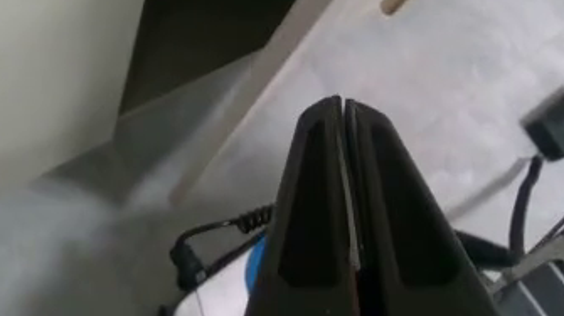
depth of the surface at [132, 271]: 74.3 cm
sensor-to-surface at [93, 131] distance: 69.6 cm
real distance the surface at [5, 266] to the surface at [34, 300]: 5.4 cm
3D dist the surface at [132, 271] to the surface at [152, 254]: 3.5 cm
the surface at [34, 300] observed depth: 68.3 cm
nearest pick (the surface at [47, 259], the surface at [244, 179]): the surface at [47, 259]
